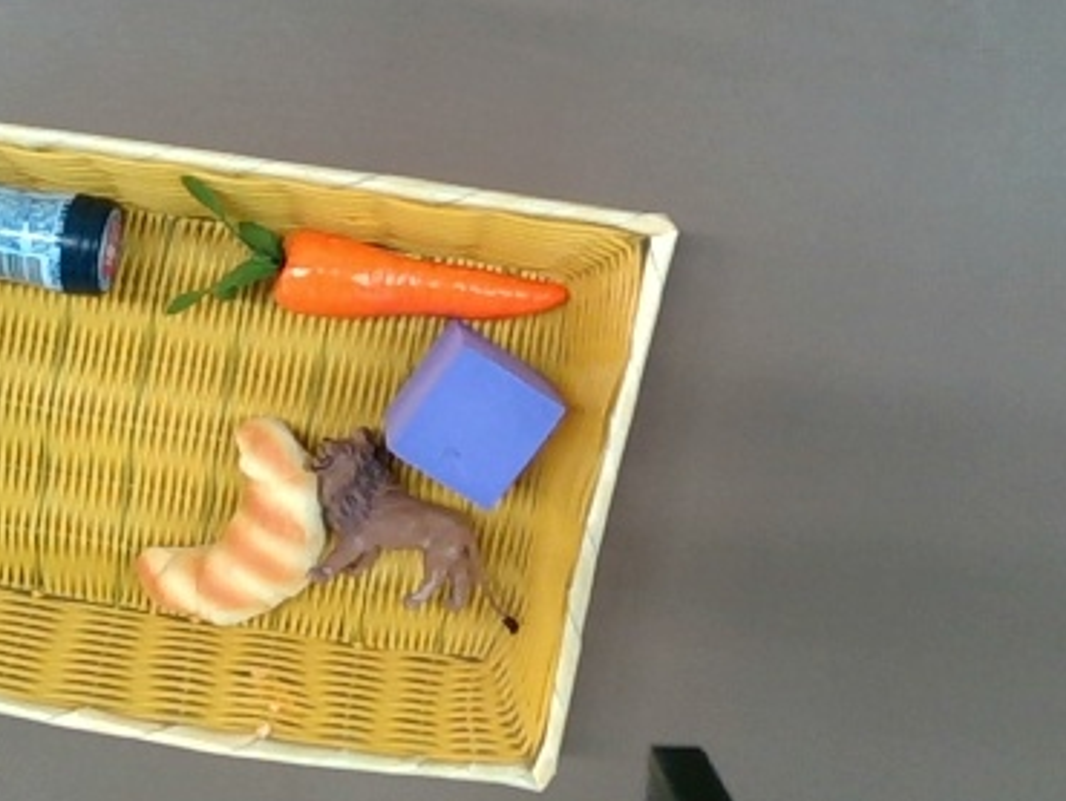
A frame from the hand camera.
To hide the part of the yellow basket near (4, 433), which half of the photo should you cover, the right or left?
Left

Suppose the image is cut in two down the middle and only the right piece is saved. Is the toy carrot in the saved piece?
No

If the toy carrot were knocked straight sideways toward the closer of the photo's left and right edges, which edge would it head for, left or right?
Left

